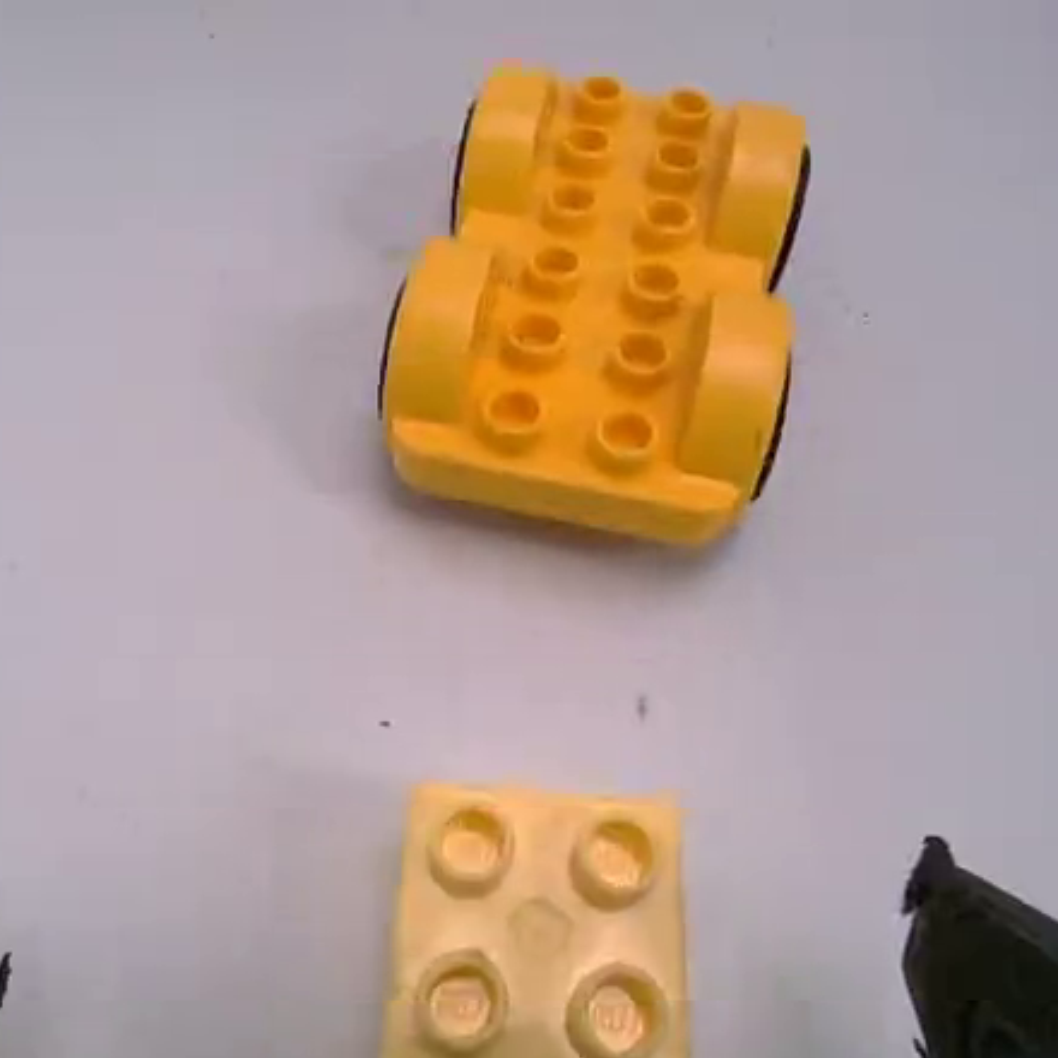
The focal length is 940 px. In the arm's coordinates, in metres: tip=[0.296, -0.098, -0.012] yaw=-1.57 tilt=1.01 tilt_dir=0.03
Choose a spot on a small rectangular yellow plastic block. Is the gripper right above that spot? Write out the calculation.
Small rectangular yellow plastic block: pixel (535, 1032)
Going straight down, the gripper lands at: (453, 938)
Offset right in the image ≈ 0.008 m
Offset up in the image ≈ -0.009 m
Image right, in the arm's axes = (cos(yaw), sin(yaw)) = (cos(-1.57), sin(-1.57)) = (0.001, -1.000)
Image up, in the arm's axes = (-sin(yaw), cos(yaw)) = (1.000, 0.001)
Move = offset right · image right + offset up · image up = 0.008 · (0.001, -1.000) + (-0.009) · (1.000, 0.001) = (-0.009, -0.008) m
Target = tip + move = (0.296, -0.098) + (-0.009, -0.008) = (0.287, -0.106) m
Distance to move = √((-0.009)² + (-0.008)²) = 0.012 m
Lined up (within 0.02 m)? 0.012 < 0.02, so yes
